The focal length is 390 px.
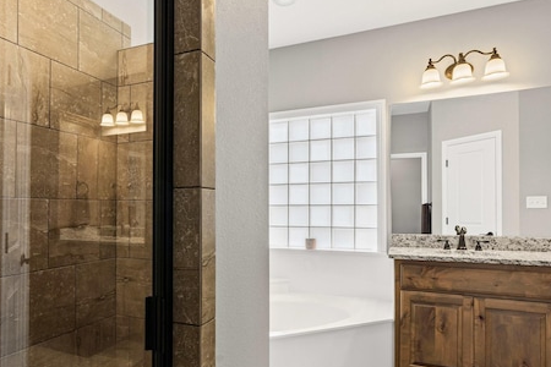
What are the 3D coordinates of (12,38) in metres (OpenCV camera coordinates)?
(-0.40, -0.22, 0.57)

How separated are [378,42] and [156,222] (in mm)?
3076

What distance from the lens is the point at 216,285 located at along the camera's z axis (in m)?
0.95

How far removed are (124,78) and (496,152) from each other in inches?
119

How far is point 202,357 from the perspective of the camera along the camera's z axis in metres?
0.85

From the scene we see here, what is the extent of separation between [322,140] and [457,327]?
1.81m

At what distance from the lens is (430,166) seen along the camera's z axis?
3.30 metres

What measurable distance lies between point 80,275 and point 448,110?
3194 mm

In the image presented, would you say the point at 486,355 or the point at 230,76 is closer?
the point at 230,76

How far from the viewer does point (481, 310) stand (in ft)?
8.47

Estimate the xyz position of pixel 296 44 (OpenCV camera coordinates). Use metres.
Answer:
(0.18, -1.25, 3.66)

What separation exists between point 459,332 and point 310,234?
4.61 ft

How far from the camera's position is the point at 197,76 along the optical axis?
0.89 m

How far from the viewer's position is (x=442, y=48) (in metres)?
3.28

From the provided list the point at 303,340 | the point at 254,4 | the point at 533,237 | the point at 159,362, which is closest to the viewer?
the point at 159,362

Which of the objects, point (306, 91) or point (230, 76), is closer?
point (230, 76)

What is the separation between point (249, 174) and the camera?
1248mm

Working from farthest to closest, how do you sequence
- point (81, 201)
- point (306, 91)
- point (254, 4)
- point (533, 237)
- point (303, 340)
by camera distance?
point (306, 91) > point (533, 237) > point (303, 340) > point (254, 4) > point (81, 201)

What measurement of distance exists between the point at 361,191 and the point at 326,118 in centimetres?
72

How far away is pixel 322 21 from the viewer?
3.25 metres

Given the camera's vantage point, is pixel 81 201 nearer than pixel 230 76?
Yes

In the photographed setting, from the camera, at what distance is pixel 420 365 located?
8.78 ft

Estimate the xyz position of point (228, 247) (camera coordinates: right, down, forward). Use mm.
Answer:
(-131, 177, 1055)
